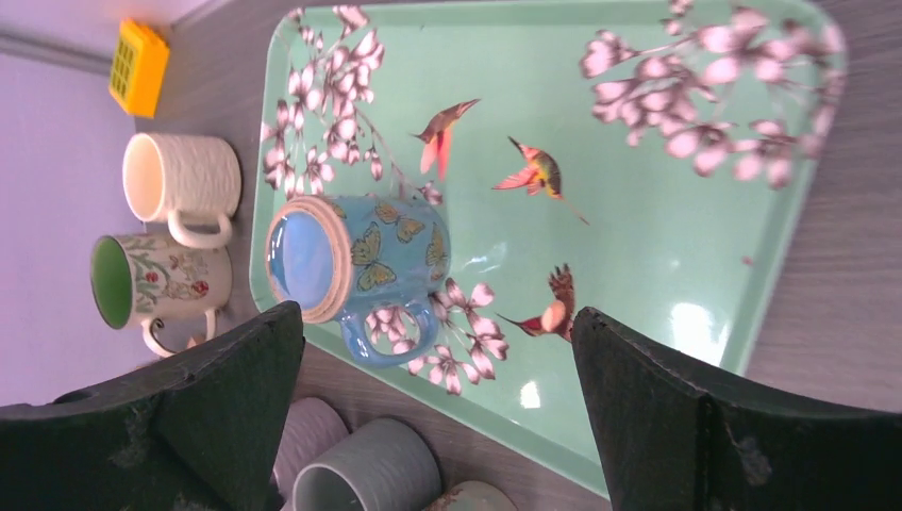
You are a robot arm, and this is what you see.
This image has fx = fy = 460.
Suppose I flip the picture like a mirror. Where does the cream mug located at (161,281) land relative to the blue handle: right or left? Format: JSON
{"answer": "right"}

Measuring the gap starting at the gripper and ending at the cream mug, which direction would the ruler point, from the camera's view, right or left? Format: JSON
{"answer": "left"}

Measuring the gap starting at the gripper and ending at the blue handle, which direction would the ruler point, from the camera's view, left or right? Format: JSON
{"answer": "left"}

